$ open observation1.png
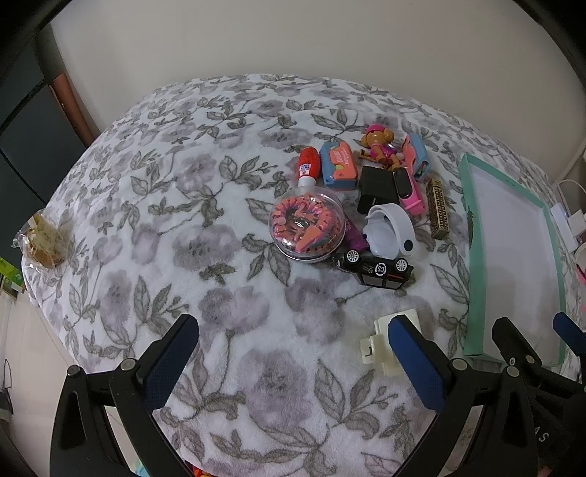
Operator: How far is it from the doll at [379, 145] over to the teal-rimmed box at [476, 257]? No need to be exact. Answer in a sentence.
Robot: I'd say 183 mm.
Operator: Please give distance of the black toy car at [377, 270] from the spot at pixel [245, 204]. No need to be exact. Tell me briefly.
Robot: About 156 mm, straight-line.
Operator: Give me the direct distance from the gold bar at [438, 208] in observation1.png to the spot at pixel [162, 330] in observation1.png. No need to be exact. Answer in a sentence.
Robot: That's roughly 320 mm.
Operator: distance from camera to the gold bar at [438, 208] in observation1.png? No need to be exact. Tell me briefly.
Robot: 212 mm from the camera.
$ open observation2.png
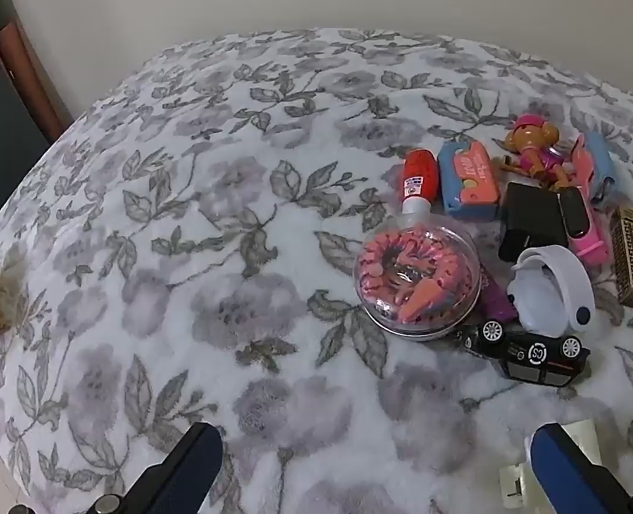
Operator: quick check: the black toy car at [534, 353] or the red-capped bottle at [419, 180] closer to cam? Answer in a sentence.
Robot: I'd say the black toy car.
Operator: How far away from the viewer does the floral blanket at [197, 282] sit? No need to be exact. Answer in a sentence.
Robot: Its depth is about 250 mm.
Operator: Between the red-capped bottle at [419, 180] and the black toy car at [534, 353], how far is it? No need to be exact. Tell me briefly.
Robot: Roughly 139 mm.
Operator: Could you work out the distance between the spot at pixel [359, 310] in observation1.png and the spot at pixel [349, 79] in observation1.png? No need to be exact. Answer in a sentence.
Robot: They're about 510 mm apart.
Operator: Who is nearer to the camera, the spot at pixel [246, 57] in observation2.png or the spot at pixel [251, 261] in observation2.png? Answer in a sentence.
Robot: I'd say the spot at pixel [251, 261] in observation2.png.
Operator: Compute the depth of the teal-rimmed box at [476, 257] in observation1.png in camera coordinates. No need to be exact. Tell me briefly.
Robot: Around 187 mm.
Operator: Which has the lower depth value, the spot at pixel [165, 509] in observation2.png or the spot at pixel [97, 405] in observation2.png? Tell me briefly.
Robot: Looks like the spot at pixel [165, 509] in observation2.png.
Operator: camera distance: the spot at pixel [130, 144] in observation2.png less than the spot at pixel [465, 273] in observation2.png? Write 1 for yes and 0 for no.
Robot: 0
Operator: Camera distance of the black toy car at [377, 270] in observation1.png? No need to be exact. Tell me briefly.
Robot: Roughly 177 mm from the viewpoint.
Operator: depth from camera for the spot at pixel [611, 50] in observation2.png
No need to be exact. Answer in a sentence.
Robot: The depth is 327 mm.
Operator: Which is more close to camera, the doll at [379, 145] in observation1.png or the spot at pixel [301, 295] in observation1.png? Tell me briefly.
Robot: The spot at pixel [301, 295] in observation1.png.
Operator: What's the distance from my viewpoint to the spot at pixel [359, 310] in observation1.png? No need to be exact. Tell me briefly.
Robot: Roughly 190 mm from the viewpoint.
